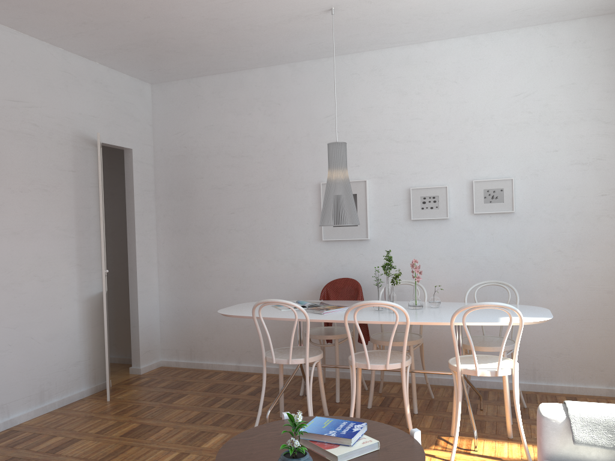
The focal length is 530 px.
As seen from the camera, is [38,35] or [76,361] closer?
[38,35]

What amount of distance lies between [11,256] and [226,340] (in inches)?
83.2

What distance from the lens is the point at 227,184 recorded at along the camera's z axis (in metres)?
5.20

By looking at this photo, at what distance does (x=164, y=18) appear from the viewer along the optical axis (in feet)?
12.6

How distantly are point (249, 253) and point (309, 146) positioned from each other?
1165 millimetres

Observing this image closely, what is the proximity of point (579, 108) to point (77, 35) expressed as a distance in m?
3.91

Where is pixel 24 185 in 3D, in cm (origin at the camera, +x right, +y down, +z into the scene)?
(-213, -41, 401)

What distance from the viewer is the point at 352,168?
475 centimetres

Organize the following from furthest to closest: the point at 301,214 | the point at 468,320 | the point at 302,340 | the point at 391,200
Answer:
the point at 301,214 → the point at 391,200 → the point at 302,340 → the point at 468,320

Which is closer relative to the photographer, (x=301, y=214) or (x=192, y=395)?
(x=192, y=395)

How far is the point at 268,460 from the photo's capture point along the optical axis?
60.6 inches

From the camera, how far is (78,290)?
14.7ft

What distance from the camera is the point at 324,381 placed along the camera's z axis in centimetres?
468

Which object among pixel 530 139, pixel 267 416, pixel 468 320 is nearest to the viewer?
pixel 468 320

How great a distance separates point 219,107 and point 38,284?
7.62 feet

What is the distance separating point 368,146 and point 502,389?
2330mm

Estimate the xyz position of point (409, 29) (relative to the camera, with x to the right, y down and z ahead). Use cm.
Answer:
(81, -166, 421)

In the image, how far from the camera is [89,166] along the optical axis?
4632mm

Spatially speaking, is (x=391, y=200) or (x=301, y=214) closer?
(x=391, y=200)

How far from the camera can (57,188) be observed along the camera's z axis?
169 inches

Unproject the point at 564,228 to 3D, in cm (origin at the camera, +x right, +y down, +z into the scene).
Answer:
(202, -9, 417)

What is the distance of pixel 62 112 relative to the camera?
14.3 ft

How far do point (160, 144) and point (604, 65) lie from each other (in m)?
4.03
